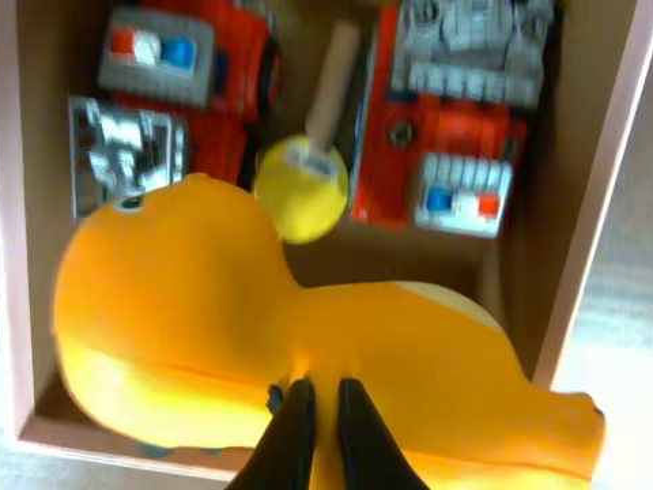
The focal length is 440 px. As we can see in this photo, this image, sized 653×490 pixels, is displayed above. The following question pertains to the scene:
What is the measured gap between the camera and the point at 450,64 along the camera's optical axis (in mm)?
161

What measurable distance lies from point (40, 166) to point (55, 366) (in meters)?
0.076

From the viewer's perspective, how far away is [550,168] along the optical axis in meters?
0.162

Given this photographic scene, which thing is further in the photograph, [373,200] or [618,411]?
[618,411]

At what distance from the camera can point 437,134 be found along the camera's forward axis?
155 millimetres

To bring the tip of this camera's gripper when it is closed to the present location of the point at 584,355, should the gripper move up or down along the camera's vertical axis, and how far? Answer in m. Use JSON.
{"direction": "down", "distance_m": 0.030}

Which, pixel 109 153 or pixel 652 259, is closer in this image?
pixel 109 153

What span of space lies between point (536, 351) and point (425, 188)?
0.229ft

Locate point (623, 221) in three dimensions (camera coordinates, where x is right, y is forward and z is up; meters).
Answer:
(0.157, 0.229, 0.013)

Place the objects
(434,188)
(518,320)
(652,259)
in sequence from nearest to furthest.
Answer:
(434,188), (518,320), (652,259)

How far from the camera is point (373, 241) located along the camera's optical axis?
0.780 feet

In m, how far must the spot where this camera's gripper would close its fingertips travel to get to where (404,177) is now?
0.102

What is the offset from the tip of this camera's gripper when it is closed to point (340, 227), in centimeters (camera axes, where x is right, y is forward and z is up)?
(0.7, 14.2, 4.3)

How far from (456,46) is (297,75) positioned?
85 millimetres

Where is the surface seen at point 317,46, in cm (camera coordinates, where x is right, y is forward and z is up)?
(-0.4, 21.4, 9.6)

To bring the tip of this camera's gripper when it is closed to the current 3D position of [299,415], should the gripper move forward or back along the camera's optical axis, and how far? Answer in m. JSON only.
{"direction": "back", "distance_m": 0.020}

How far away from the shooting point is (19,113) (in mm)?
138

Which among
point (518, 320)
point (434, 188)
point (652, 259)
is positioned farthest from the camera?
point (652, 259)

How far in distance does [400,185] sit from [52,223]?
0.129 meters

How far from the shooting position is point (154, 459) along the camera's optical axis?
169 mm

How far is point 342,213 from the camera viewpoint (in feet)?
0.771

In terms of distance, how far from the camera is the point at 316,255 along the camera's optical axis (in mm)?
240

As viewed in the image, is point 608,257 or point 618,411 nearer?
point 608,257

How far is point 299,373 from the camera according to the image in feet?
0.316

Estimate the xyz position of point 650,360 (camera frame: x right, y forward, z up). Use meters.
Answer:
(0.185, 0.247, -0.066)

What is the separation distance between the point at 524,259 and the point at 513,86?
2.61 inches

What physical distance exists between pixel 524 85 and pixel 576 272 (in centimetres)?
6.8
